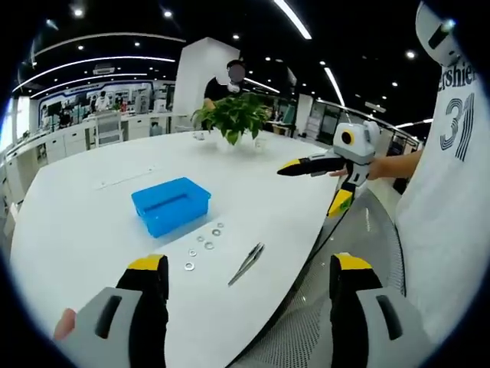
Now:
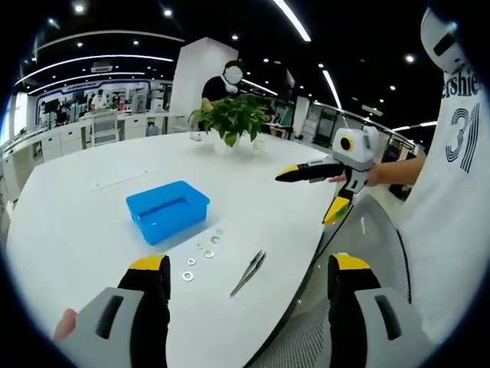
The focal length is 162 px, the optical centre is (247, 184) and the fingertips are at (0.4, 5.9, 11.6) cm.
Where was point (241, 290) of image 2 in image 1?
[239, 280]
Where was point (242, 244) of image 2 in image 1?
[242, 238]
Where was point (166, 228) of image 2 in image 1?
[169, 221]
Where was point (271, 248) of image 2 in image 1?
[270, 242]
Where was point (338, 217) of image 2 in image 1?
[341, 210]
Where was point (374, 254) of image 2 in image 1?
[370, 247]
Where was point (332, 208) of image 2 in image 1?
[336, 200]
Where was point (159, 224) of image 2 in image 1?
[163, 218]
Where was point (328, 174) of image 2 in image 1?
[329, 168]
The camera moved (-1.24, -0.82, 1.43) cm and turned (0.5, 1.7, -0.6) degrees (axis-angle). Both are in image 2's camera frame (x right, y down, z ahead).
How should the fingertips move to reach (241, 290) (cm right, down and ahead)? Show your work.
Match in image 1: (239, 280)
Lens distortion: too large to triangulate
Depth by eye: about 22.6 cm
Right of the camera: about -0.9 cm
Down from the camera: about 17.4 cm
From the fingertips = (right, down, depth) - fingertips = (-0.9, 17.4, 22.6) - (0.4, 5.9, 11.6) = (-1.3, 11.5, 11.0) cm
Between the fingers? no
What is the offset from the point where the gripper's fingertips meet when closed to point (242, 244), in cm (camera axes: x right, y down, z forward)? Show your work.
Match in image 1: (242, 238)
Lens distortion: small
Corrected for the turn = (242, 238) rotated by (-0.5, -1.7, 0.6) degrees = (237, 240)
Shift in x = 237 - 242 = -5 px, too small to triangulate
Depth by eye: about 32.4 cm
Right of the camera: about -1.0 cm
Down from the camera: about 12.7 cm
From the fingertips = (right, down, depth) - fingertips = (-1.0, 12.7, 32.4) - (0.4, 5.9, 11.6) = (-1.4, 6.8, 20.8) cm
Between the fingers? no
